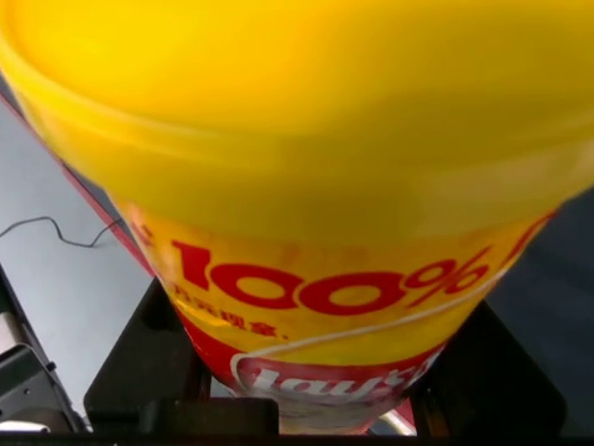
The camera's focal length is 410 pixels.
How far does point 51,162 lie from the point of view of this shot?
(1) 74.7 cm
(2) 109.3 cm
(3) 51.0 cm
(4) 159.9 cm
4
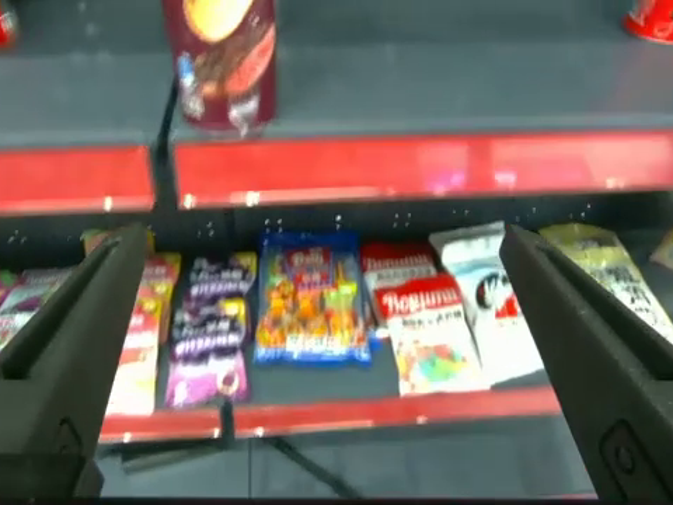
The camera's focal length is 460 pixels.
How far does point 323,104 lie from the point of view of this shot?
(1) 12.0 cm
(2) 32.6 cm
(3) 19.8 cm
2
